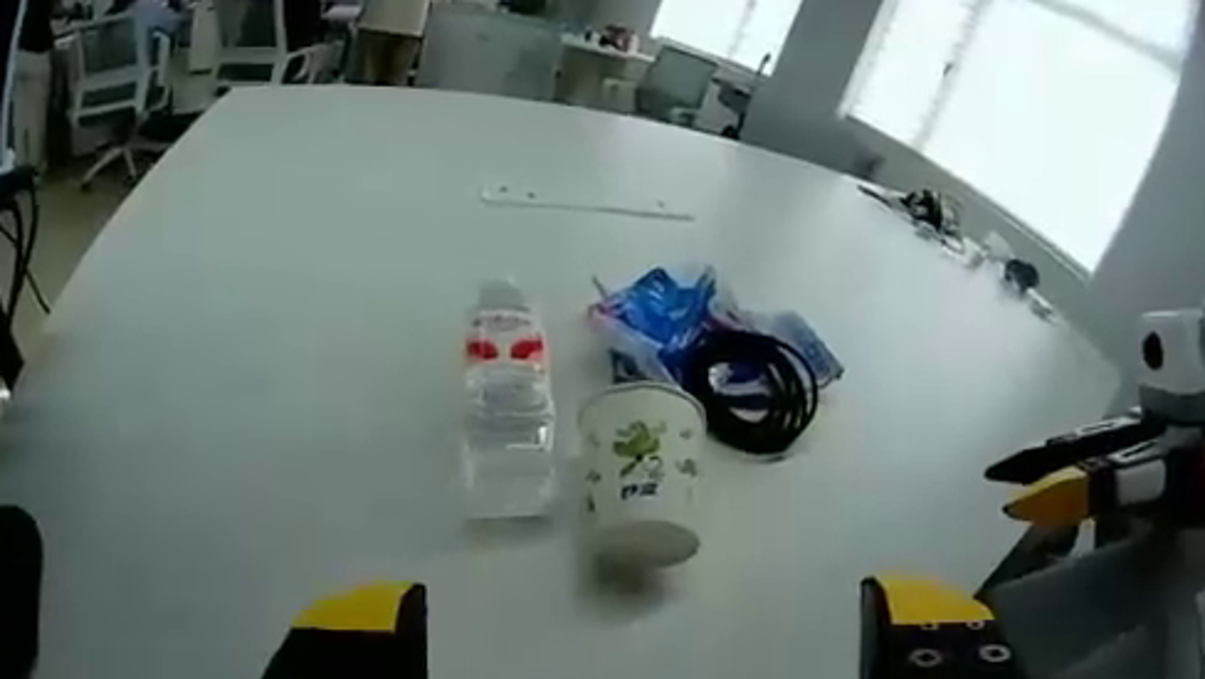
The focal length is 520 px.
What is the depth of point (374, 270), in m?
0.39
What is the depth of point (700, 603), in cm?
25.5
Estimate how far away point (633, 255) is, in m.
0.56
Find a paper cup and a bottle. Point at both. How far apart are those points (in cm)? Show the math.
Paper cup: pixel (640, 425), depth ≈ 26.3 cm
Bottle: pixel (509, 425), depth ≈ 25.6 cm
Gap in the image plane ≈ 6.6 cm
Depth gap = 26.3 - 25.6 = 0.7 cm
Total distance = sqrt(gap in the image plane^2 + depth gap^2) = sqrt(6.6^2 + 0.7^2) = 6.6 cm
